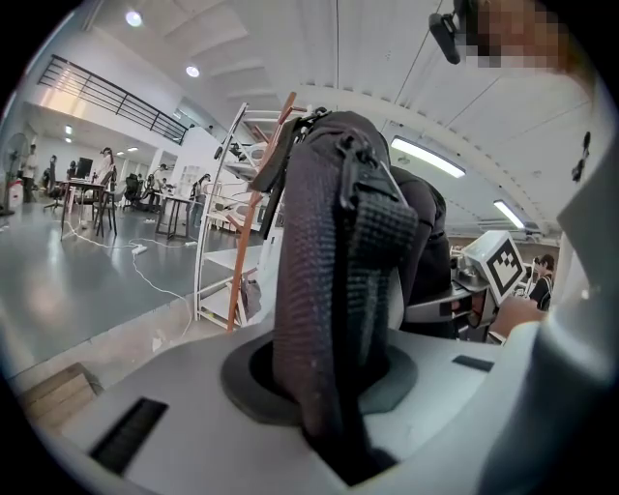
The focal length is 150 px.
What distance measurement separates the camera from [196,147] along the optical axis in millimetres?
3900

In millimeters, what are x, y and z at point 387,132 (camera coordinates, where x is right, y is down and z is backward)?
(1138, -1716, -1741)

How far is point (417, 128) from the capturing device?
1.27m

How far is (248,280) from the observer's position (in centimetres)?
66.3

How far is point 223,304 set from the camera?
4.271 ft

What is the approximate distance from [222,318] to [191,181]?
5.42 meters

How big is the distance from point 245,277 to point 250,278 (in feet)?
0.12

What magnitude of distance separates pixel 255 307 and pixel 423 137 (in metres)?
2.64

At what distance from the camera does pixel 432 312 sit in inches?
5.29

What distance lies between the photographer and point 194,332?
3.206ft

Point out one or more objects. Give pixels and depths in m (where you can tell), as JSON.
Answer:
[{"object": "coat rack", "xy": [249, 224], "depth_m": 0.592}, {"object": "black mesh strap", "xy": [339, 320]}]

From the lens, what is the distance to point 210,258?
109.9 cm

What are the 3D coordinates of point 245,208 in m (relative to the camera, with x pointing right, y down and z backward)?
(-0.513, -0.284, -1.035)

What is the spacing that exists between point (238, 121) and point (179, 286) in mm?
1612

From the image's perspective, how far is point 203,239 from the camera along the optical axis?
104.3cm

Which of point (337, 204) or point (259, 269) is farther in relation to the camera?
point (259, 269)

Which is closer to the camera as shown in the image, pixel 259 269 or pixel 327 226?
pixel 327 226
